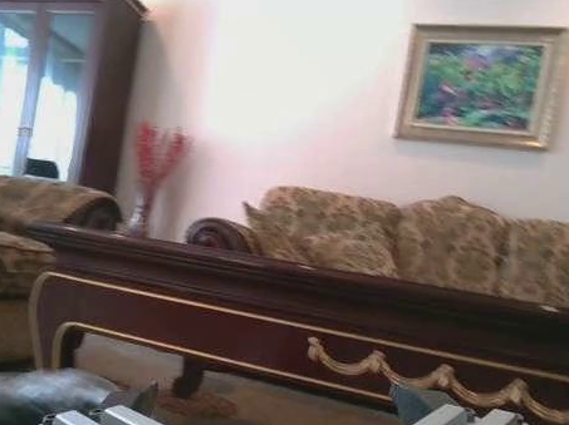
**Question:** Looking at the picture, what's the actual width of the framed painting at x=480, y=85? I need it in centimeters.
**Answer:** 83.5 cm

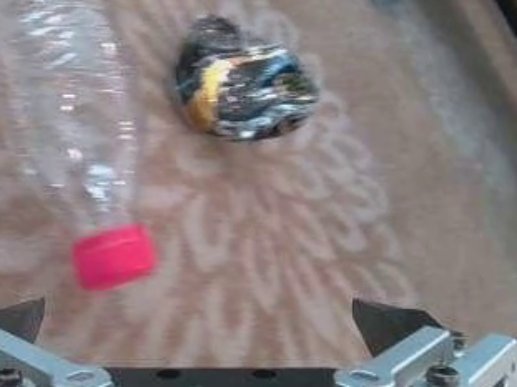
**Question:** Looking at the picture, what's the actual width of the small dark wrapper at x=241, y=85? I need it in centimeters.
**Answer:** 8.7 cm

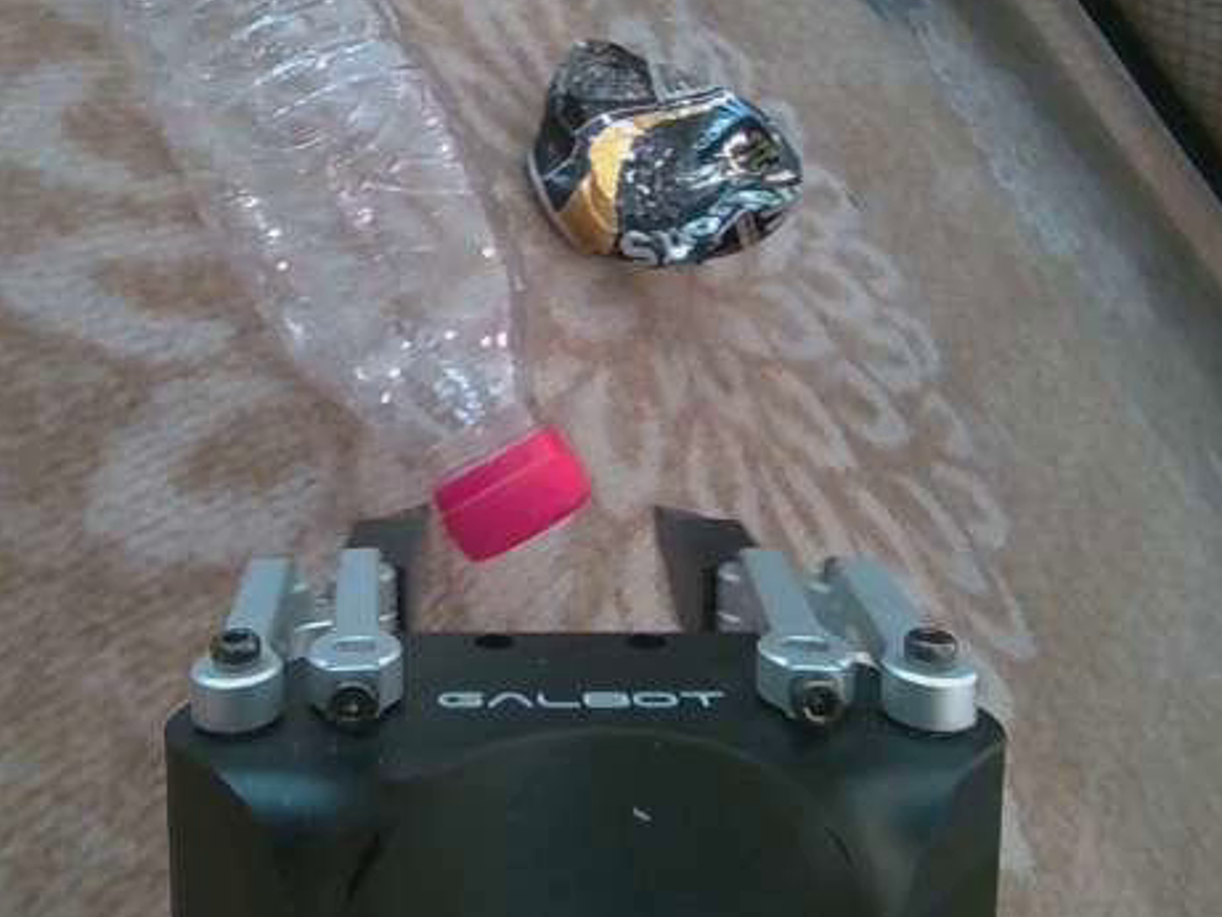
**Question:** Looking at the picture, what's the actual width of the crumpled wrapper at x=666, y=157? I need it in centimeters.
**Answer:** 8.6 cm

